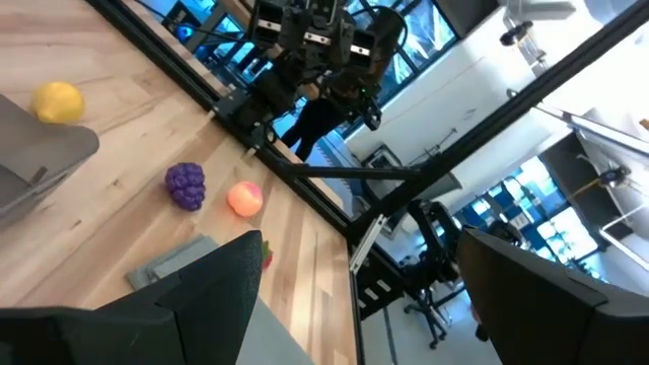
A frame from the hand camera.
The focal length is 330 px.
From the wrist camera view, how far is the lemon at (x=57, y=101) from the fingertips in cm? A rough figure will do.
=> Approx. 38 centimetres.
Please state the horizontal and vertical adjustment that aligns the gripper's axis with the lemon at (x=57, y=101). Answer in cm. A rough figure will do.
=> Left 29 centimetres / up 2 centimetres.
